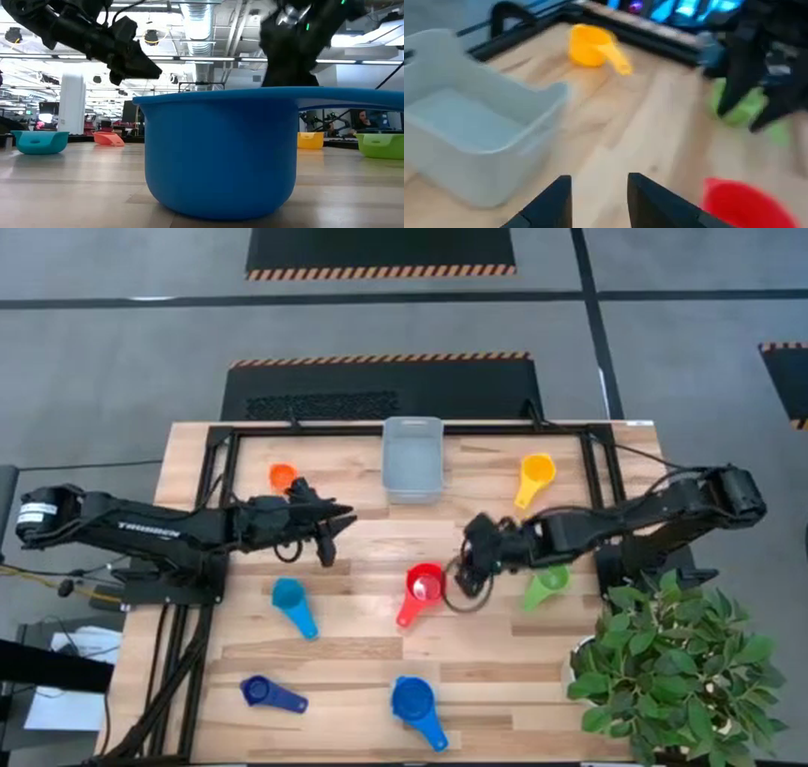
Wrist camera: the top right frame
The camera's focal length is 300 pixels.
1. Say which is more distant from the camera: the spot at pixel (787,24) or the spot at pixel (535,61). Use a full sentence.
In this photo, of the spot at pixel (787,24) and the spot at pixel (535,61), the more distant one is the spot at pixel (535,61).
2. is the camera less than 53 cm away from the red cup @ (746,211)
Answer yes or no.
yes
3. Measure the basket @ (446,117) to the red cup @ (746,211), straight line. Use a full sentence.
In the real scene, the basket @ (446,117) and the red cup @ (746,211) are separated by 34.0 cm, point to point.
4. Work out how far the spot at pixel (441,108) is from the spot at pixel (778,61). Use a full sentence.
The straight-line distance between the spot at pixel (441,108) and the spot at pixel (778,61) is 37.3 cm.
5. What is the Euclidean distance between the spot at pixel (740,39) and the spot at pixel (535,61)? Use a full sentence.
Between the spot at pixel (740,39) and the spot at pixel (535,61), the distance is 31.3 cm.
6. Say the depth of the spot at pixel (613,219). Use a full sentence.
Seen from the camera, the spot at pixel (613,219) lies at a depth of 29.2 cm.
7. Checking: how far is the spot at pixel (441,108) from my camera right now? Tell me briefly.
The depth of the spot at pixel (441,108) is 35.3 cm.
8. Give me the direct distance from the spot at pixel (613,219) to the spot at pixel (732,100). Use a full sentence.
The spot at pixel (613,219) and the spot at pixel (732,100) are 17.0 cm apart.
